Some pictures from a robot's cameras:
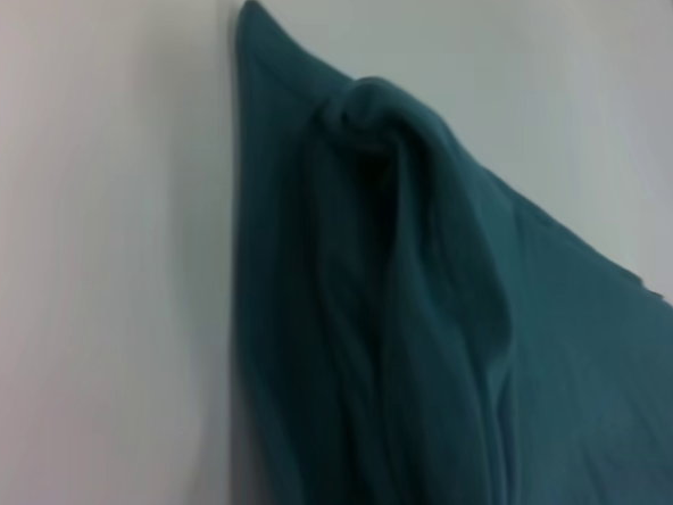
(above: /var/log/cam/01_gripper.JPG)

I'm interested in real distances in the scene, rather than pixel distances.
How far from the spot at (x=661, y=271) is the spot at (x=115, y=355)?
19.1 inches

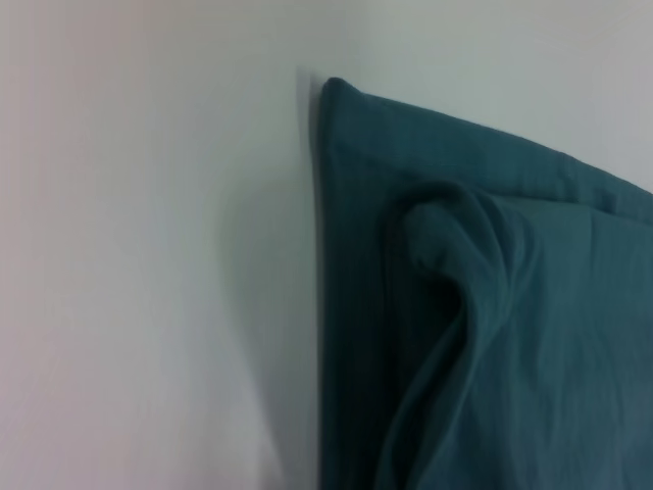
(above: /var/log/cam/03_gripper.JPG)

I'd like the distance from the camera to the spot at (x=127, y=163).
6.1 inches

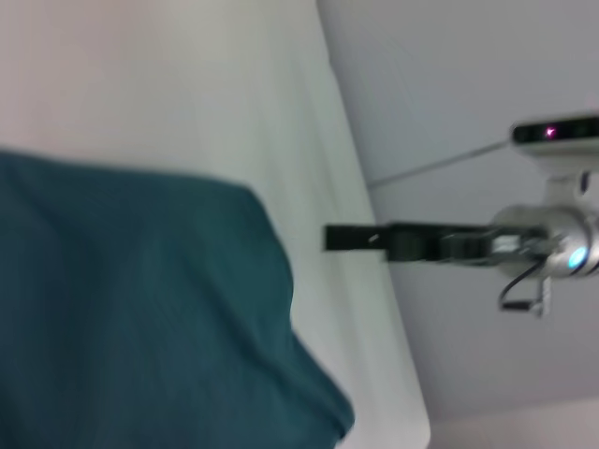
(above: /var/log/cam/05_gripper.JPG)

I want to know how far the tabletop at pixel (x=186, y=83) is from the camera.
17.2 inches

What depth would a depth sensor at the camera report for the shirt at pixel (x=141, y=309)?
11.8 inches

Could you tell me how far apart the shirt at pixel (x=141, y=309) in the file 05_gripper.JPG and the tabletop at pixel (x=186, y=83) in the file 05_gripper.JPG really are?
8.1 inches

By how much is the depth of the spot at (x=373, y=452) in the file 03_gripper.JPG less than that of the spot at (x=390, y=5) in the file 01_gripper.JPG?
5.4 inches

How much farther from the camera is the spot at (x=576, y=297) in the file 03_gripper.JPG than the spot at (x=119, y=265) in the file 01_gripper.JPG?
4.9 inches

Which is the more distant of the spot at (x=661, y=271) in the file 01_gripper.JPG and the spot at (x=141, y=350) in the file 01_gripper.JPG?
the spot at (x=661, y=271) in the file 01_gripper.JPG

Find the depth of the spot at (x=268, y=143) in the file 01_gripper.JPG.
9.2 inches

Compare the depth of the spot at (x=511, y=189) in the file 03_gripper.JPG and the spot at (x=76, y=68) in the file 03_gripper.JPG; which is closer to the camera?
the spot at (x=76, y=68) in the file 03_gripper.JPG

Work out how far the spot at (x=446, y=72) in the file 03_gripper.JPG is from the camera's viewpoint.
10.0 inches

